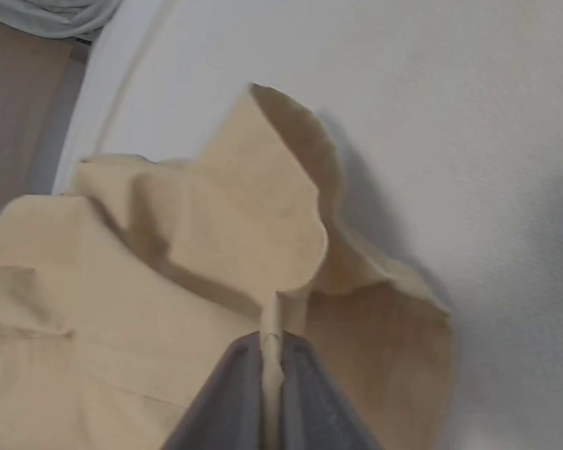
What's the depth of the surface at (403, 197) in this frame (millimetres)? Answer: 144 millimetres or so.
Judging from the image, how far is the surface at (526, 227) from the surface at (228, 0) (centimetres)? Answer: About 33.2 centimetres.
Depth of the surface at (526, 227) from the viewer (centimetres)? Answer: The camera is 10.6 centimetres from the surface at (526, 227).
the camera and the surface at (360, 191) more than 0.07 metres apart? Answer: yes
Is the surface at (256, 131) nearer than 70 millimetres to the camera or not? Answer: no
